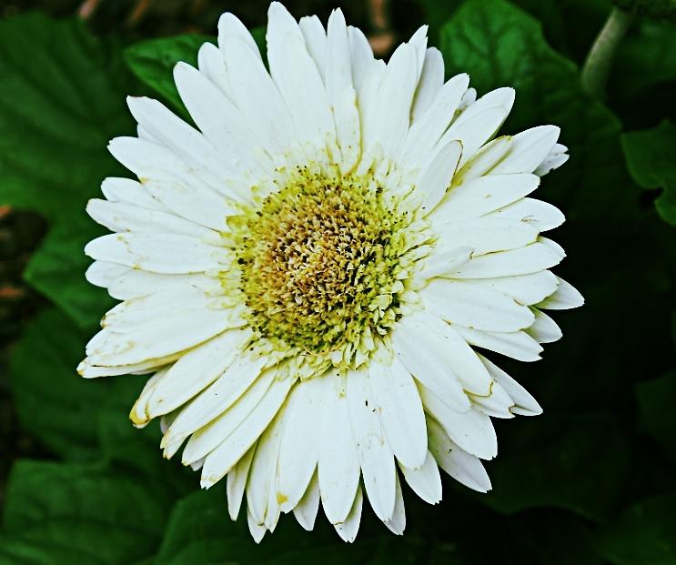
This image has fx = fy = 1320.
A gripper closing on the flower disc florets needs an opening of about 3 cm.
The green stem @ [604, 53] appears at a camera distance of 26 cm.
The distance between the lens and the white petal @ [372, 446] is 23 cm.
